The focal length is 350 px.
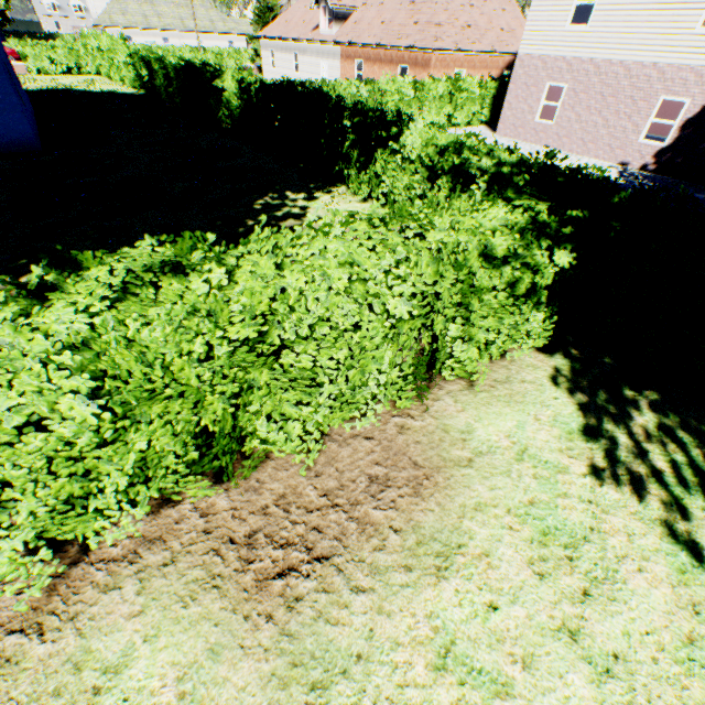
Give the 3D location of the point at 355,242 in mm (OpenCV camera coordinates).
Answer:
(27, -1091, 3508)

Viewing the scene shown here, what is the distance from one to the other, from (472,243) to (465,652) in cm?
387

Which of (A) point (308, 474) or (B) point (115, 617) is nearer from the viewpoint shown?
(B) point (115, 617)

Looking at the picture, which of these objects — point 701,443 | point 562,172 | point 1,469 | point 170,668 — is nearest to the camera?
point 1,469

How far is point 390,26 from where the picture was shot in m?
24.1

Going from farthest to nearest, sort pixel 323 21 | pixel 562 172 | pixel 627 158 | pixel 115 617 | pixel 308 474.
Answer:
1. pixel 323 21
2. pixel 627 158
3. pixel 562 172
4. pixel 308 474
5. pixel 115 617

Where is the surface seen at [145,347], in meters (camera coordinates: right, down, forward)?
(-1.47, -0.04, 2.51)

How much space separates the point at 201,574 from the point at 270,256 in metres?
2.94

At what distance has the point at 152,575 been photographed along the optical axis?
10.4ft

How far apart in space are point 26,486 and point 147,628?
1.51m

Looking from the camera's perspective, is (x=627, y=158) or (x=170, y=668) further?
(x=627, y=158)

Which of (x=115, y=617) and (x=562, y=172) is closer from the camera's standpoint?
(x=115, y=617)

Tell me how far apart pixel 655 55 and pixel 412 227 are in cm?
1773

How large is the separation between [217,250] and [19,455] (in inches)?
83.2

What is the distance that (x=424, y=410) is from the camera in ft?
15.6

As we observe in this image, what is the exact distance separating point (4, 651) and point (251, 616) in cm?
187

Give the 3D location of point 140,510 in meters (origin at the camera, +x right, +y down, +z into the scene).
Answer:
(-1.76, 1.31, 2.92)

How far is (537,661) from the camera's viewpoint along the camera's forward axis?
2.85 metres

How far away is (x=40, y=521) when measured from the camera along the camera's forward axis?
2.54 m

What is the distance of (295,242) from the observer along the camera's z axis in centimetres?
376

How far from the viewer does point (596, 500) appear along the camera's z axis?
390cm

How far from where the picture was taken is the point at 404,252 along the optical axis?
3160mm

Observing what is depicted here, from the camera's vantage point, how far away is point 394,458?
4.17 m
